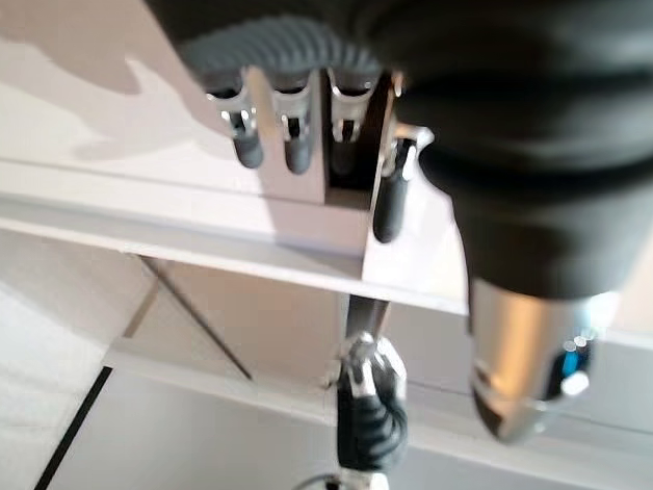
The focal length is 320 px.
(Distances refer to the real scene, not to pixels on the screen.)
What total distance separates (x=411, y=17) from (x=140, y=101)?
0.597 feet

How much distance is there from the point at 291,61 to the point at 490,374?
8.9 centimetres

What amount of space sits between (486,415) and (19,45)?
0.280 metres

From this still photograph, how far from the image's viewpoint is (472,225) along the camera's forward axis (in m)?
0.063

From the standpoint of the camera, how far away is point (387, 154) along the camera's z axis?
13.3 centimetres

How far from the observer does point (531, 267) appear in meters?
0.059

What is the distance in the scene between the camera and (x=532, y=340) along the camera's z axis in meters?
0.069

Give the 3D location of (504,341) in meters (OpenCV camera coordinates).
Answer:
(0.041, 0.023, 0.074)

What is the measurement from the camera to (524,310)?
0.216ft

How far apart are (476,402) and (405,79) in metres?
0.092

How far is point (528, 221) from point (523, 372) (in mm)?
44

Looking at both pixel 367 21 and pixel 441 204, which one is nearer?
pixel 367 21

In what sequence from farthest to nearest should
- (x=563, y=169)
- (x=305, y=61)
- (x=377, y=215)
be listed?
(x=377, y=215) → (x=305, y=61) → (x=563, y=169)

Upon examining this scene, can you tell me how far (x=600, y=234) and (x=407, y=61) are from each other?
43mm

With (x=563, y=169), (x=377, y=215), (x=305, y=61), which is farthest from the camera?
(x=377, y=215)

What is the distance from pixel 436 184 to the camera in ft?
0.212

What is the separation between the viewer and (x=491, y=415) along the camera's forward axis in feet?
0.307

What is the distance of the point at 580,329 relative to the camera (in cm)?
6.6

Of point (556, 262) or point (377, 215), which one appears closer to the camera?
point (556, 262)

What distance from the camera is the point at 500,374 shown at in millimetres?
81

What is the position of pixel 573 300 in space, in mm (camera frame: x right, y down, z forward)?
(47, 11, 61)

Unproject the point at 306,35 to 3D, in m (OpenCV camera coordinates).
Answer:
(-0.004, -0.039, 0.064)

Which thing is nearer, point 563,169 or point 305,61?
point 563,169
